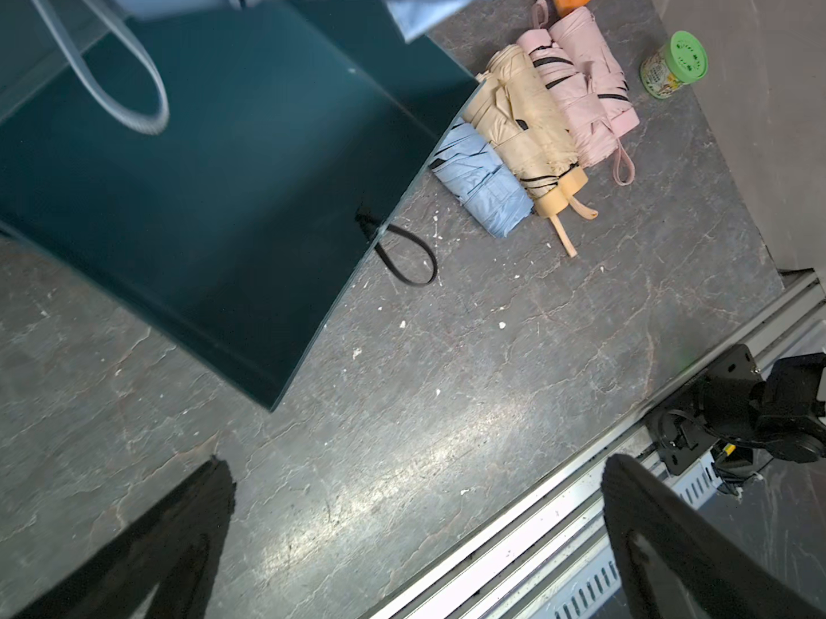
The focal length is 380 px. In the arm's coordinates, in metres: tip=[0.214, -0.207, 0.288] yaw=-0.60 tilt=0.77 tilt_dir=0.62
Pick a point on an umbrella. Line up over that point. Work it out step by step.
Umbrella: pixel (466, 163)
Going straight down, the gripper lands at: (322, 401)
Error right in the image ≈ 0.130 m
Error up in the image ≈ 0.219 m
Image right, in the arm's axes = (cos(yaw), sin(yaw)) = (cos(-0.60), sin(-0.60)) = (0.825, -0.565)
Image up, in the arm's axes = (-sin(yaw), cos(yaw)) = (0.565, 0.825)
Move = error right × image right + error up × image up = 0.130 × (0.825, -0.565) + 0.219 × (0.565, 0.825) = (0.231, 0.107) m
Target = tip + move = (0.214, -0.207) + (0.231, 0.107) = (0.445, -0.100) m
Distance to move = √(0.231² + 0.107²) = 0.255 m
Lined up to begin with (within 0.02 m)? 0.255 ≥ 0.02, so no
